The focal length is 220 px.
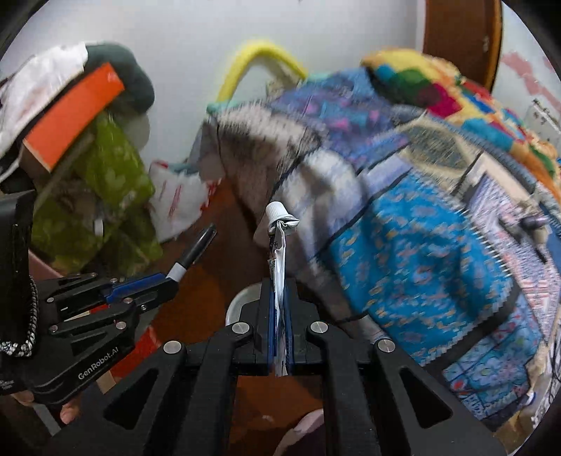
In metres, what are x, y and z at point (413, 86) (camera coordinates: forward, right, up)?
(0.459, 0.442, 0.462)

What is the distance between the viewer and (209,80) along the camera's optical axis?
31.53 inches

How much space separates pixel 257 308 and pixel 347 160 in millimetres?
260

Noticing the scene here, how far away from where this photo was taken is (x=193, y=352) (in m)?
0.068

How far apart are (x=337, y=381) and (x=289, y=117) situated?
14.42 inches

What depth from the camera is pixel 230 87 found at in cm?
85.1

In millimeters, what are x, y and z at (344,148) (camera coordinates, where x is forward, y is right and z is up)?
(307, 110, 130)

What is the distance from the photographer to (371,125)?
325 mm

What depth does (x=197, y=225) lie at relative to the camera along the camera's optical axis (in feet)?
2.862

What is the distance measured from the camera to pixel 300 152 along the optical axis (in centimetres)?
28.4

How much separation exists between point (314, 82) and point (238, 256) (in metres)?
0.632

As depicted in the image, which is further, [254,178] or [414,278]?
[254,178]

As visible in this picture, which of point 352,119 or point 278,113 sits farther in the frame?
point 278,113

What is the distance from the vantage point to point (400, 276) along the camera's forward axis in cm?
24.3

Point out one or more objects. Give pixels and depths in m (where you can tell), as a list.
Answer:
- marker (195, 253): 0.182 m
- orange box (74, 116)

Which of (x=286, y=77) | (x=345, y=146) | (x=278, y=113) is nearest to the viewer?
(x=345, y=146)

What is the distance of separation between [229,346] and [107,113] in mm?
589

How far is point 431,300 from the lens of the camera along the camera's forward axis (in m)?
0.227
